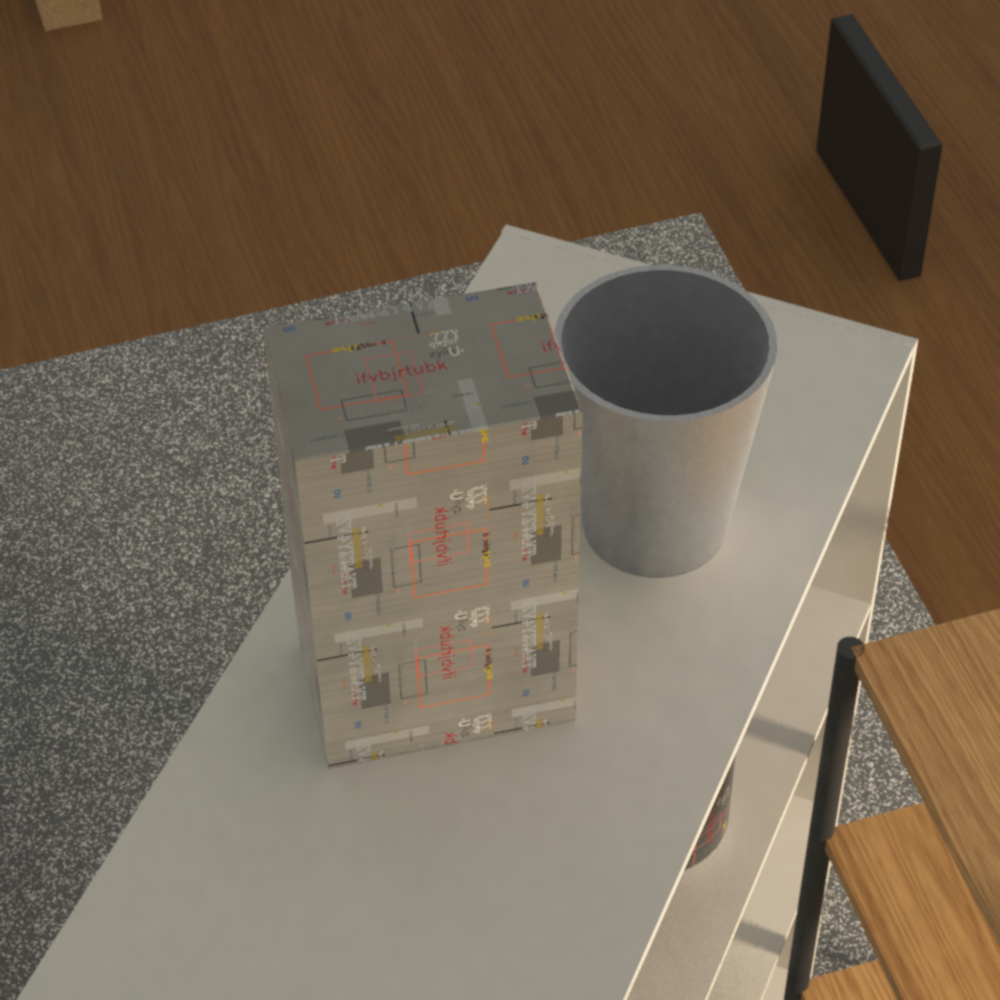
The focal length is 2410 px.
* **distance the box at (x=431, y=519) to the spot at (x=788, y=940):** 0.70 metres
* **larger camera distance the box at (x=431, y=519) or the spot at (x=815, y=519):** the spot at (x=815, y=519)
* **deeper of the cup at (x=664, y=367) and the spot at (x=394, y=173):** the spot at (x=394, y=173)
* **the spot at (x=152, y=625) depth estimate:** 1.66 metres
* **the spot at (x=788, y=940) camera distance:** 1.44 metres
